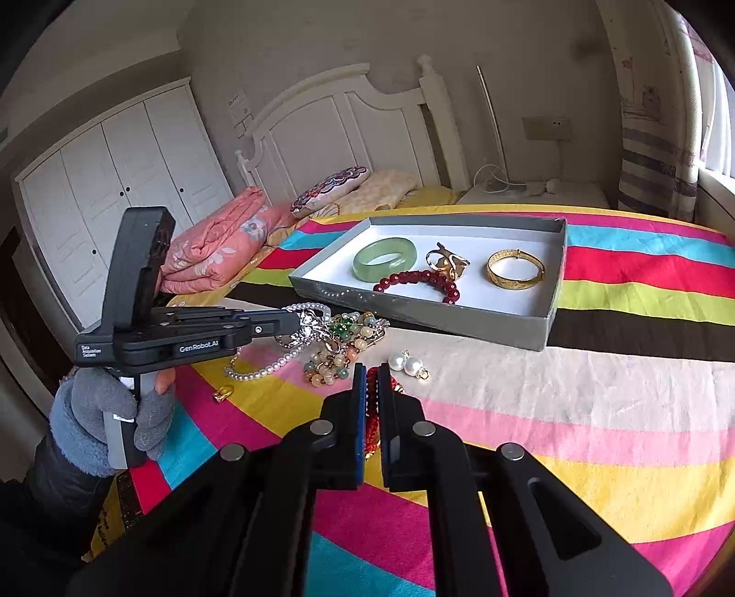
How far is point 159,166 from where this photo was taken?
1.571 m

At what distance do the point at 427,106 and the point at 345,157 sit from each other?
1.692ft

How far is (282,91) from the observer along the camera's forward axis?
3.990 feet

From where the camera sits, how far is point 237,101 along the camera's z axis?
55.94 inches

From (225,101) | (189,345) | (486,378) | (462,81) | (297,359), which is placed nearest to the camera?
(189,345)

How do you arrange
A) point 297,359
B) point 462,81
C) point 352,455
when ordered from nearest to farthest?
point 352,455 < point 297,359 < point 462,81

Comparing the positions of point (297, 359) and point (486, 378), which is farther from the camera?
point (297, 359)

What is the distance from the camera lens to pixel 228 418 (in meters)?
0.220

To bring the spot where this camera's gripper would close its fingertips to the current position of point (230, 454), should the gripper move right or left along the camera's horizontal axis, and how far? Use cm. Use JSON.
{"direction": "left", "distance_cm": 3.8}

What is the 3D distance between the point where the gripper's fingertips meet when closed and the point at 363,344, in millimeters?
102

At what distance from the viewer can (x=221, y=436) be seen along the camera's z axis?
8.05 inches

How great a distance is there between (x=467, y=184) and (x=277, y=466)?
3.815ft

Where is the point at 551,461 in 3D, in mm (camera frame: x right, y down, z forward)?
(99, 86, 113)

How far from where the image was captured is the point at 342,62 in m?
0.940

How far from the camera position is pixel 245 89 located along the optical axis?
1.321 m

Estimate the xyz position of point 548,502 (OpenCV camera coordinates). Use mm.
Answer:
(44, 49, 46)

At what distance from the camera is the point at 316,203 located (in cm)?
102.5

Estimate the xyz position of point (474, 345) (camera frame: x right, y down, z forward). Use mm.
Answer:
(79, 31, 203)

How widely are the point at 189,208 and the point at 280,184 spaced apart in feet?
2.975

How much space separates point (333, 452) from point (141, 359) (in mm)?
135

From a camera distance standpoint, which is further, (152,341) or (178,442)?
(178,442)

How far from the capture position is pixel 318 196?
101.5cm

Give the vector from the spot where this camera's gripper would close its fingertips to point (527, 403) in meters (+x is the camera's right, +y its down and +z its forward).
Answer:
(0.097, 0.026, 0.019)

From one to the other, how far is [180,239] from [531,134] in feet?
5.196

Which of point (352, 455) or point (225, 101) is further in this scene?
point (225, 101)

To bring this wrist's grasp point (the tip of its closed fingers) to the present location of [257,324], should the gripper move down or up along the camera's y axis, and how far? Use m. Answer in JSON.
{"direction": "up", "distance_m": 0.020}

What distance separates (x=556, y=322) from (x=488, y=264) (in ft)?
0.305
